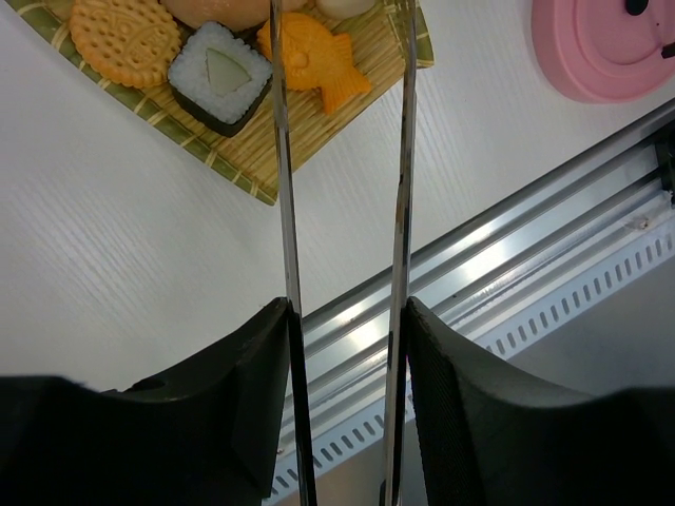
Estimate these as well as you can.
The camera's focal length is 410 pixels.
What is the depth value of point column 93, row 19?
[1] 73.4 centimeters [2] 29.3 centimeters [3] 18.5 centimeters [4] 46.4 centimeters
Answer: 3
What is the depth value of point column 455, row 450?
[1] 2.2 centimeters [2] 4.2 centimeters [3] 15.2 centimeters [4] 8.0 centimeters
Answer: 4
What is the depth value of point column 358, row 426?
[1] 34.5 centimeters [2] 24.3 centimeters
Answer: 1
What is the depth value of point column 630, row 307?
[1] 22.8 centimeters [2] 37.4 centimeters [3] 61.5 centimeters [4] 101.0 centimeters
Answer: 2
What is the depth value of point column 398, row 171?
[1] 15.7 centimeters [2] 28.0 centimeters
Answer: 2
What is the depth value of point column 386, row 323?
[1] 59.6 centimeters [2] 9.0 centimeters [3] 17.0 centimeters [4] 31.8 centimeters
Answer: 4
